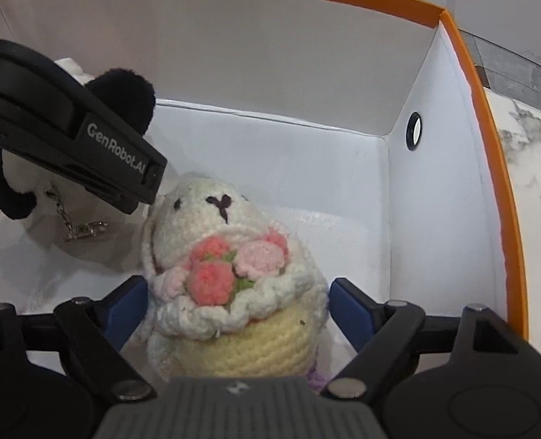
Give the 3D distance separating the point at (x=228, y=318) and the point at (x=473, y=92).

Roughly 0.135 m in a straight line.

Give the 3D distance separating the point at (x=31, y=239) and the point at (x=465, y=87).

Roughly 0.261 m in a straight line.

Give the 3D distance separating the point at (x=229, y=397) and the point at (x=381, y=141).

Roughly 0.236 m in a straight line.

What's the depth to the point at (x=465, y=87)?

About 0.143 m from the camera.

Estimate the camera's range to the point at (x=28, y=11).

Maybe 0.180 m.

